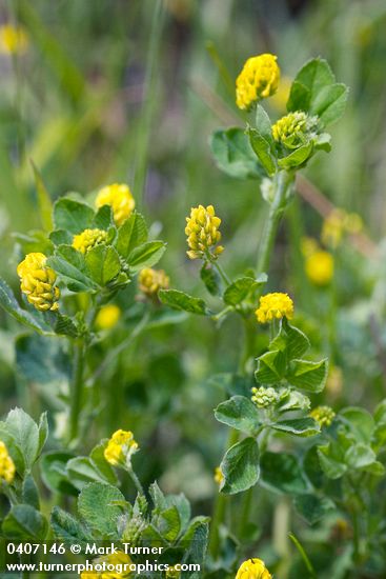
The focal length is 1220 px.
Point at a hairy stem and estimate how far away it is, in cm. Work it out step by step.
Pixel: (275, 217)
Endpoints: (260, 273), (286, 172)
Size in the image = √((286 - 260)² + (273 - 172)²) = 104 px
Actual size ≈ 1.3 cm
Depth = focal length · actual size / size in the image = 1220 · 1.3 / 104 = 15.2 cm
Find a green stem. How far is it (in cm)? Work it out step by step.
Pixel: (220, 507)
Endpoints: (212, 557), (234, 428)
Size in the image = √((234 - 212)² + (557 - 428)²) = 131 px
Actual size ≈ 1.8 cm
Depth = focal length · actual size / size in the image = 1220 · 1.8 / 131 = 16.8 cm
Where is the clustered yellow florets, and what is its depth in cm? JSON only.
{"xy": [39, 282], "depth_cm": 14.6}
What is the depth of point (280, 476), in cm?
16.4
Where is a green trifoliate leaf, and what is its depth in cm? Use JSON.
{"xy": [318, 92], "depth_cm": 16.0}
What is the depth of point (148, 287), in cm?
16.7
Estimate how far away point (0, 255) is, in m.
0.22
